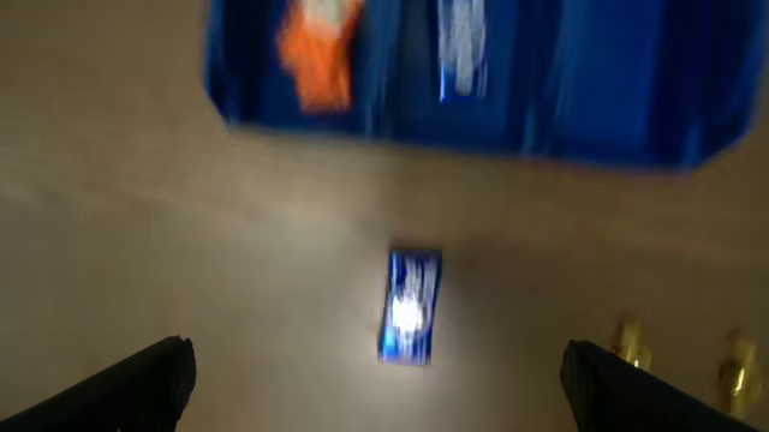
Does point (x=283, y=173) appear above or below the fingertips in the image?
Above.
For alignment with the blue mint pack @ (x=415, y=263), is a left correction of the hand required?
No.
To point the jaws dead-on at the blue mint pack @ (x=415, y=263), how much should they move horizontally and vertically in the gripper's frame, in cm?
Right: 1.9 centimetres; down: 8.2 centimetres.
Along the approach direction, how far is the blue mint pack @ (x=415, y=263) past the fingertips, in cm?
~15.3 centimetres.
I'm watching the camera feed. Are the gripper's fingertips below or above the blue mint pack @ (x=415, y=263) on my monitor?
Below.
